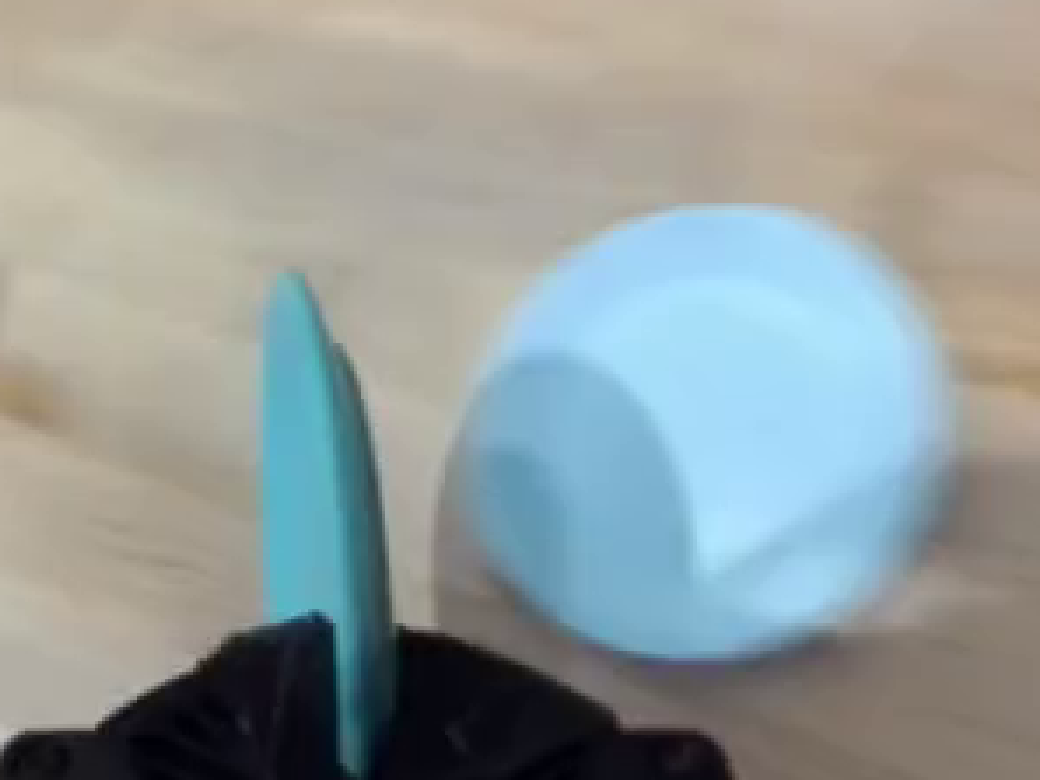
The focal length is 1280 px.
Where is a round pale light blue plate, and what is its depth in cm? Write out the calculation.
Location: (712, 438)
Opposite edges: (492, 344), (929, 524)
Size in pixels = sqrt((929 - 492)^2 + (524 - 344)^2) = 473 px
True size ≈ 11.8 cm
Depth = focal length * true size / size in pixels = 1280 * 11.8 / 473 = 31.9 cm
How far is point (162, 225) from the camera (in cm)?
38.6
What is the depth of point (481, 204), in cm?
35.0
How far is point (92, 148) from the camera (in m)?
0.395
